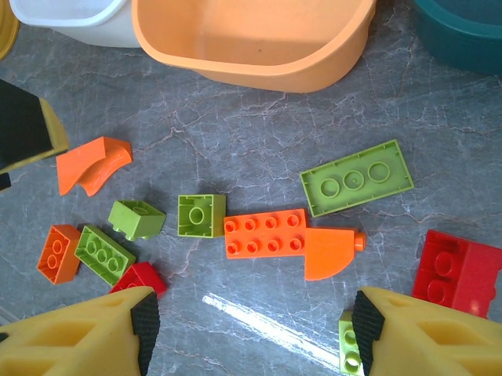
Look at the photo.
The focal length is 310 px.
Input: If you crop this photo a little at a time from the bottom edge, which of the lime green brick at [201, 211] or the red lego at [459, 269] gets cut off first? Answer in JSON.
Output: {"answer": "the red lego"}
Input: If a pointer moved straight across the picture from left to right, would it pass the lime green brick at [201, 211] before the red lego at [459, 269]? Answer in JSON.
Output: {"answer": "yes"}
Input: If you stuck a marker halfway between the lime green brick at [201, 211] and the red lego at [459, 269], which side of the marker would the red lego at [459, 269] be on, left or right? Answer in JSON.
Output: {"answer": "right"}
